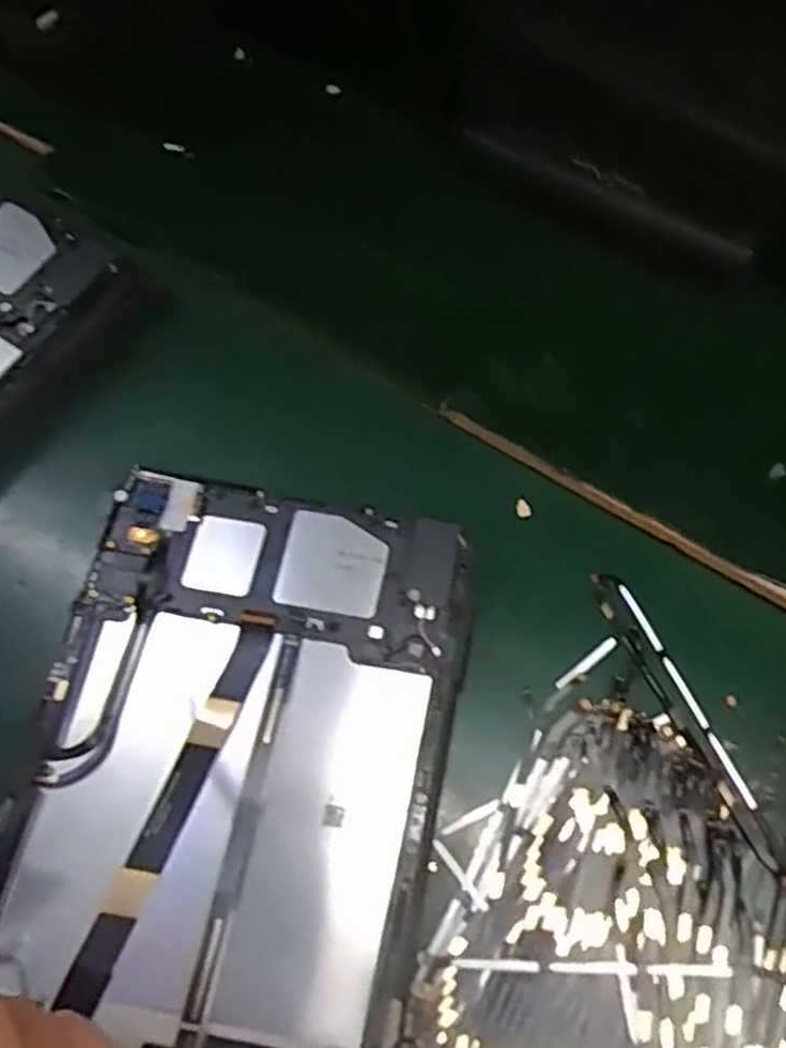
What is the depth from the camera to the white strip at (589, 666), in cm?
35.1
